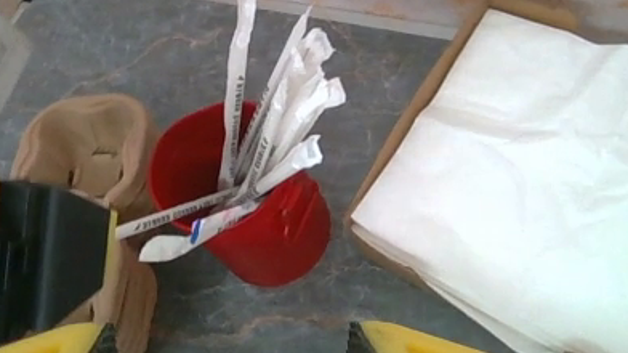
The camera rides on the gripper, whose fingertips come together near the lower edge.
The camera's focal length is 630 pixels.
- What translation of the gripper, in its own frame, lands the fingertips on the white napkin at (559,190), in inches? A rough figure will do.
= right 8; down 5; forward 10
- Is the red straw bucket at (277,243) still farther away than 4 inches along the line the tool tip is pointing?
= yep
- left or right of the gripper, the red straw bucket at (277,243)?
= right
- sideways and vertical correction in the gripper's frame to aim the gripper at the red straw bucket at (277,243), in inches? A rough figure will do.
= right 1; down 7
